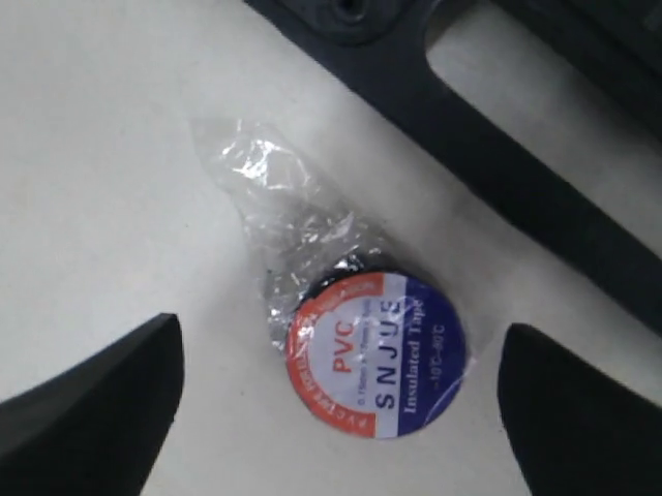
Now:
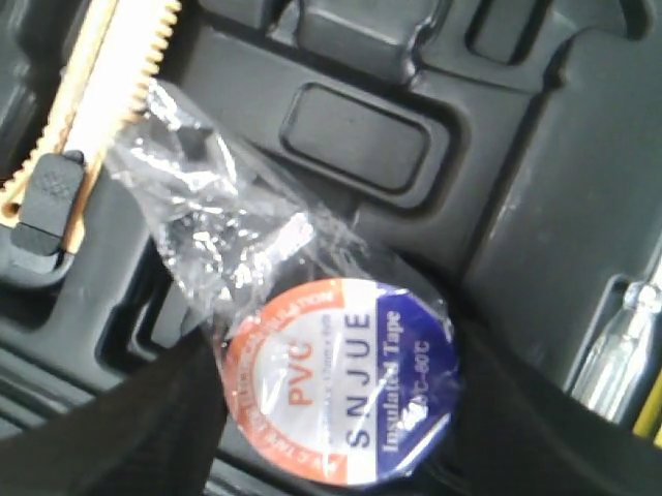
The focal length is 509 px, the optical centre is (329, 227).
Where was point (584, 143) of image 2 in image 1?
out of view
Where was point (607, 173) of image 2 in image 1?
out of view
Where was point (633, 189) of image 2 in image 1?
out of view
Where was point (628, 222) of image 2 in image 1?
out of view
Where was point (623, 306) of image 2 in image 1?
out of view
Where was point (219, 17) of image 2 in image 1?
out of view
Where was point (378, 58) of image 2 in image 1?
out of view
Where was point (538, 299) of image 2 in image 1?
out of view
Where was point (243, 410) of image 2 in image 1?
moved
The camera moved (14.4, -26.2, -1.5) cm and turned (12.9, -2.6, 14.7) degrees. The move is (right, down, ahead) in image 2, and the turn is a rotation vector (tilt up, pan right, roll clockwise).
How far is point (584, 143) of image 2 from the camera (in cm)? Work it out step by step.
Same point in image 1: out of view, so can't triangulate
Depth ≈ 13.2 cm
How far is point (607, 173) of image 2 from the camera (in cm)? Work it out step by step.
Same point in image 1: out of view, so can't triangulate
Depth ≈ 13.1 cm
